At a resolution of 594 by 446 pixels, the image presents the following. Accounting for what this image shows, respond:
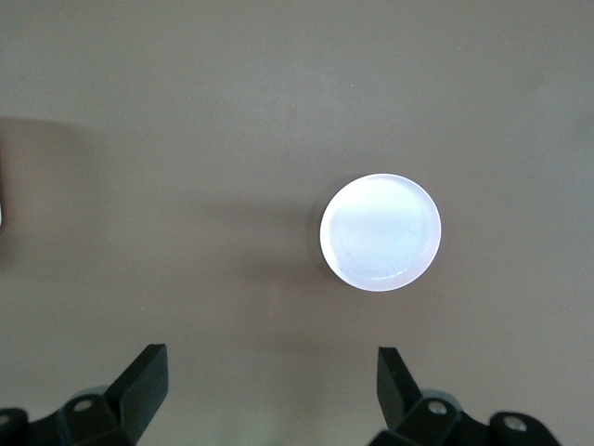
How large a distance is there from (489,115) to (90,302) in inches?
27.57

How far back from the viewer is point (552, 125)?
0.529 metres

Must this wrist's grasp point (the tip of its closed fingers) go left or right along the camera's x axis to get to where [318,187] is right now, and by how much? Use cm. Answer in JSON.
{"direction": "right", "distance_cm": 4.1}

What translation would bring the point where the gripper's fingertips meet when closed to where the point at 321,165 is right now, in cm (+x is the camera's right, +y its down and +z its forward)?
(4.5, -14.9, 38.4)

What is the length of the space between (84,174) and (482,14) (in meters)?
0.633

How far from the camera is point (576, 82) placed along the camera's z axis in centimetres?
51.6

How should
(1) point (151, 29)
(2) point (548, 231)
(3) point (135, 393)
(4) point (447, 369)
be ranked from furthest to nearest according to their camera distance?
(4) point (447, 369) → (2) point (548, 231) → (1) point (151, 29) → (3) point (135, 393)

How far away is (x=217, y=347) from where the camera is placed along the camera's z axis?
2.007 ft

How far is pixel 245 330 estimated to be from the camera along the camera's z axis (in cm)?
60.5

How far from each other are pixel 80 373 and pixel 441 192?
0.684 meters

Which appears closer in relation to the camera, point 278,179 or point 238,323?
point 278,179

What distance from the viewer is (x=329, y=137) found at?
0.539 metres

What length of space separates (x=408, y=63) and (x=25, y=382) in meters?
0.830

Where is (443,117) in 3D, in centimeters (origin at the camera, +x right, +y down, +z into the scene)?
(21.3, -15.8, 53.0)

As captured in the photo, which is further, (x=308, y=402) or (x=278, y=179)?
(x=308, y=402)

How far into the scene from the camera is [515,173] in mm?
544

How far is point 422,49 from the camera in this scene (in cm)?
51.1

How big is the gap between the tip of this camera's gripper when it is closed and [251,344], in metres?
0.474

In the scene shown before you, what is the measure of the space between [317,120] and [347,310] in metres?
0.308

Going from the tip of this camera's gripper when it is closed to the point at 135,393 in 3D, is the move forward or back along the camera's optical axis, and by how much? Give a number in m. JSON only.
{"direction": "back", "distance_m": 0.043}

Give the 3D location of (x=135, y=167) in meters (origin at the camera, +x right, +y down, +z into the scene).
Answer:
(-0.252, -0.088, 0.553)

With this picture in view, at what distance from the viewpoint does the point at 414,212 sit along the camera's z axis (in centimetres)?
55.6

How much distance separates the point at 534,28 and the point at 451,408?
1.943 ft

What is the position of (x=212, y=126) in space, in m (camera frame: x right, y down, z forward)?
(-0.131, -0.146, 0.538)

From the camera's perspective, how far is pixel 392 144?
0.540 metres

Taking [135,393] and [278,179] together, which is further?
[278,179]

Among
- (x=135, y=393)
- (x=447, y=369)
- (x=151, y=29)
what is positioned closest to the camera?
(x=135, y=393)
